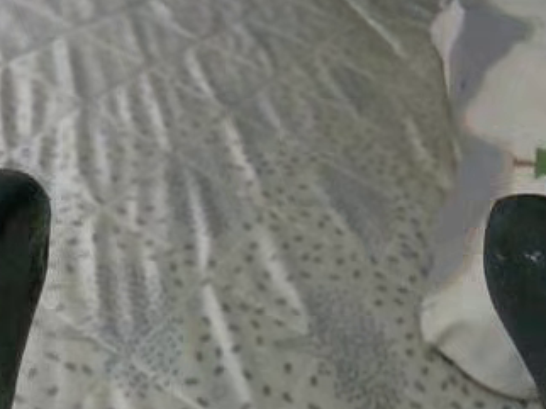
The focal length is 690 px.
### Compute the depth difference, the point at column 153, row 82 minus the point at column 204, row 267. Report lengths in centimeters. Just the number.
15.7

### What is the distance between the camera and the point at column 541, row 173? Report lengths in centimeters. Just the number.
52.9

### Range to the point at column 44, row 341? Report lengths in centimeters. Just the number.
44.5

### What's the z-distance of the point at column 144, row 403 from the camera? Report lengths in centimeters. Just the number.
43.4

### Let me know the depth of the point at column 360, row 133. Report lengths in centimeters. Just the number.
71.6

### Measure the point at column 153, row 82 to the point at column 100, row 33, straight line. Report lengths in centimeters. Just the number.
9.7

